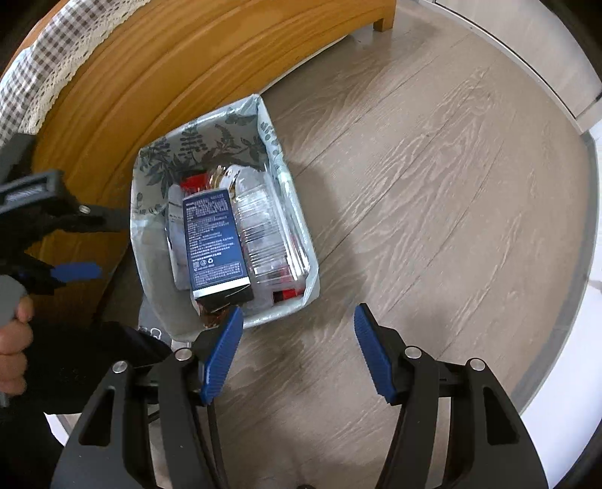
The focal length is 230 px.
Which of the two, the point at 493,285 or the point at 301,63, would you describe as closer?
the point at 493,285

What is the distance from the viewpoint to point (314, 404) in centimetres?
37.2

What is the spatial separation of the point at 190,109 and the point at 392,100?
1.373 ft

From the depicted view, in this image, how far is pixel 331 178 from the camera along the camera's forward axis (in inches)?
16.18

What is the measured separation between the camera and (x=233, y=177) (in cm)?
31.5

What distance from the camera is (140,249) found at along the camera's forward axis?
245 mm

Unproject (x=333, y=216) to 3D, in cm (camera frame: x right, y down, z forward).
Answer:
(6.2, -5.9, 40.4)

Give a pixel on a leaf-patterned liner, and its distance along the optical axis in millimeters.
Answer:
[196,143], 286 millimeters

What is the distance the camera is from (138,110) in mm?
229

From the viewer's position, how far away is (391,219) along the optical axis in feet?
1.272

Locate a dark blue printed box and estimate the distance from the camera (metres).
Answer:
(214,245), 0.251 metres

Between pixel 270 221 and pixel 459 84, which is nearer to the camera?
pixel 270 221

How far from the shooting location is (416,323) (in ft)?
1.189

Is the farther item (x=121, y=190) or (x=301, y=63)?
(x=301, y=63)

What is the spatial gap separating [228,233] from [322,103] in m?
0.373

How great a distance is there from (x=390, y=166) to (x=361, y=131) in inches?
3.80

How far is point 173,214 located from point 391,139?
1.384 feet

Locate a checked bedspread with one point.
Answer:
(38,75)

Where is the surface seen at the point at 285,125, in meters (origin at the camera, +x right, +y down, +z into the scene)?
(-0.028, -0.262, 0.437)

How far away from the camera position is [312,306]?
1.292ft

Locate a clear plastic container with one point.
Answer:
[263, 240]
